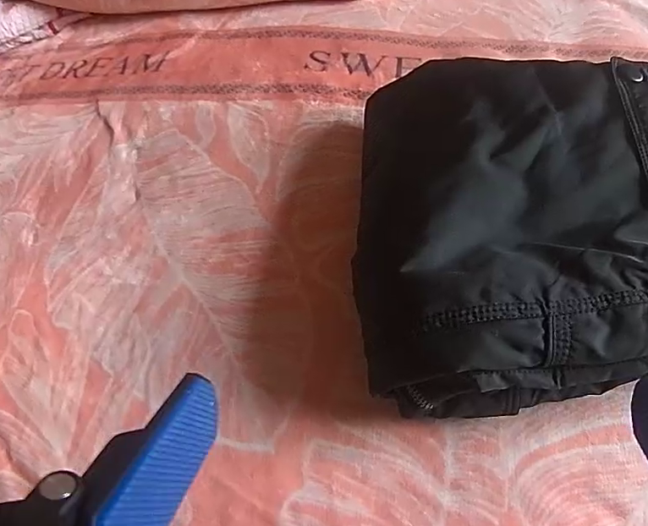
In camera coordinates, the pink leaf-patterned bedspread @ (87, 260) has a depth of 0.376 m.
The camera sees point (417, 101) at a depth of 0.323 m.
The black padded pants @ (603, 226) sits 0.248 m from the camera.
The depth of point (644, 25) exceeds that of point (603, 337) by 0.260 m.
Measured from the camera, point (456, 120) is 0.292 m away.
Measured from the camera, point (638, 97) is 0.265 m away.
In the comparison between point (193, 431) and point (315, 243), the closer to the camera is point (193, 431).
